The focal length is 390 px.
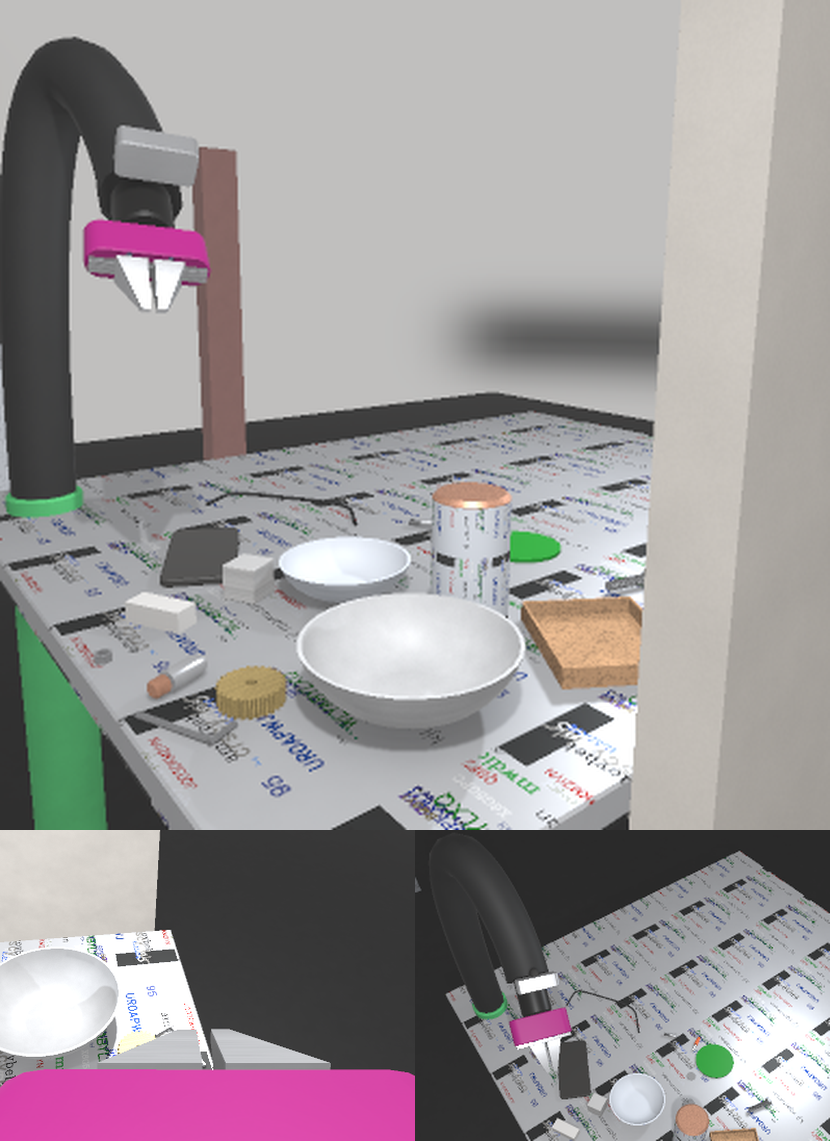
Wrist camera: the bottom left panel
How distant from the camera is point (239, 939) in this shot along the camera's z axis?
72.96 inches

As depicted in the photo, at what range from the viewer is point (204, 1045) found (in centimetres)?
46.9

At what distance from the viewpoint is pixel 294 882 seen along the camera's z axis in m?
2.267

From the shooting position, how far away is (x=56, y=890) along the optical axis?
68.4 cm

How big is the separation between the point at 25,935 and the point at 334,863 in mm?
2213

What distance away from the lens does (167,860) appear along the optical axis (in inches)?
88.35

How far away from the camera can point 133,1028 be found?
0.470 metres

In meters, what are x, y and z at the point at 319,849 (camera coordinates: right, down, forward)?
(0.736, -0.903, 2.593)

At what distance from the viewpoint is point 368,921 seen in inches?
82.42

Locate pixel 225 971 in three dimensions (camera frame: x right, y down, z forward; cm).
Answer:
(7.6, -5.9, 168.7)

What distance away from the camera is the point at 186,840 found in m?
2.446

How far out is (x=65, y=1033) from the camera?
446mm

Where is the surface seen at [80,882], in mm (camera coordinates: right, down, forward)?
(-229, -186, 685)
